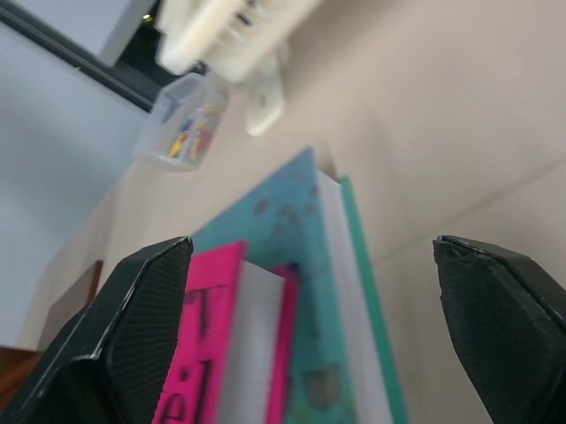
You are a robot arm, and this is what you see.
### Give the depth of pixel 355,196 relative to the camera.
It's roughly 18.6 centimetres from the lens.

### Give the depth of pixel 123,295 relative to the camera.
It's roughly 6.4 centimetres from the lens.

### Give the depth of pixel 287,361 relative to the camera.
It's roughly 14.0 centimetres from the lens.

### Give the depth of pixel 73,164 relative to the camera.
It's roughly 76.8 centimetres from the lens.

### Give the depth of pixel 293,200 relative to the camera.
It's roughly 17.9 centimetres from the lens.

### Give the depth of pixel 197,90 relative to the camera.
It's roughly 43.9 centimetres from the lens.

